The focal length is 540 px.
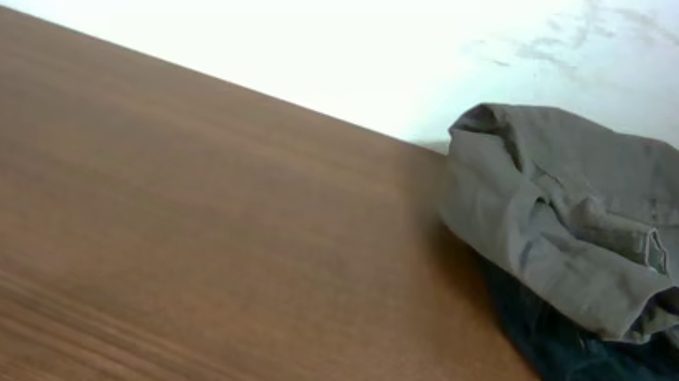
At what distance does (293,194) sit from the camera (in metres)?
0.468

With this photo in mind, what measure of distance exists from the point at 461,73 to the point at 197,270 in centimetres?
37.0

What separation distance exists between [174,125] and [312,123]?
157 millimetres

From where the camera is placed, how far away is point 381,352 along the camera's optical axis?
0.341 m

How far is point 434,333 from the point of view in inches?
14.57

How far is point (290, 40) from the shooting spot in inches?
23.65

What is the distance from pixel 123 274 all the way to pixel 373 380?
17.0cm

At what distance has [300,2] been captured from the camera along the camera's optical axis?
581 millimetres

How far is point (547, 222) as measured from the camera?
0.383m

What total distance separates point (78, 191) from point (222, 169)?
0.410 feet

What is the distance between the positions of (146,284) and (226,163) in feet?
0.566

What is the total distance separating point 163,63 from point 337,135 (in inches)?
8.68

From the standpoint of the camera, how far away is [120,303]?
1.011ft

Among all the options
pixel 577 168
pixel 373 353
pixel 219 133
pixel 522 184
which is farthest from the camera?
pixel 219 133

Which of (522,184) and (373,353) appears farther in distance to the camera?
(522,184)

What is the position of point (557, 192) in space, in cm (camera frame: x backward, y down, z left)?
(-41.7, 0.3, -16.1)

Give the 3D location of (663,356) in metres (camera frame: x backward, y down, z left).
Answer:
(-0.370, 0.112, -0.215)

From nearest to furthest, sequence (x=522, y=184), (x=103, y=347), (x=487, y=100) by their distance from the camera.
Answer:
1. (x=103, y=347)
2. (x=522, y=184)
3. (x=487, y=100)

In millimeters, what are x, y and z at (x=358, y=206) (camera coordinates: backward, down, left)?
(-483, 15, -16)

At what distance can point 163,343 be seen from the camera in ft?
0.963

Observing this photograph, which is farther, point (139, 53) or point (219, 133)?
point (139, 53)

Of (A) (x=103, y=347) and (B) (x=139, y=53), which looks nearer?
(A) (x=103, y=347)

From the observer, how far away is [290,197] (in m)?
0.461
